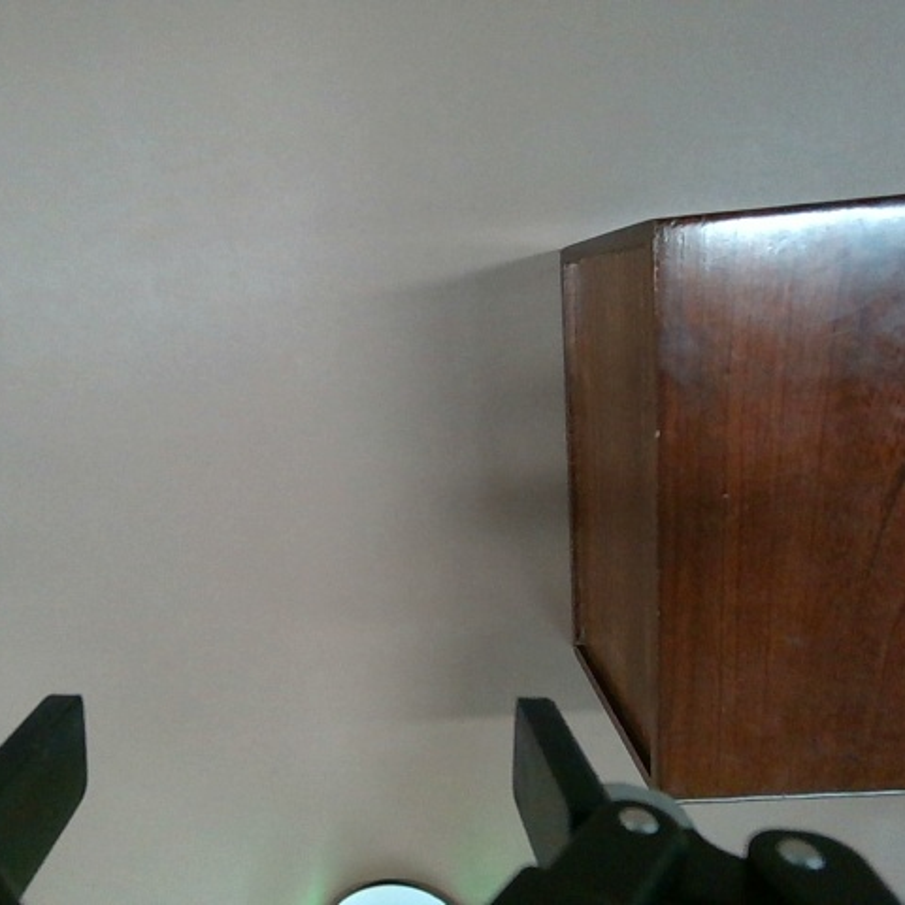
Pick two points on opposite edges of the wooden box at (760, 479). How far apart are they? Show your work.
Physical size ≈ 33.7 cm
Endpoints: (751, 211), (772, 793)
Size in pixels = √((772 - 751)² + (793 - 211)²) = 582 px
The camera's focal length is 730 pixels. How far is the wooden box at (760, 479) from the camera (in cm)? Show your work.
Distance from the camera = focal length · physical size / size in pixels = 730 · 33.7 / 582 = 42.3 cm
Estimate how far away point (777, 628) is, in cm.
41.5
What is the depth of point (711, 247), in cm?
37.7
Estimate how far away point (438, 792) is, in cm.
68.8
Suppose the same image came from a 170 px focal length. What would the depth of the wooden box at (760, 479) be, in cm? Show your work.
Distance from the camera = focal length · physical size / size in pixels = 170 · 33.7 / 582 = 9.8 cm
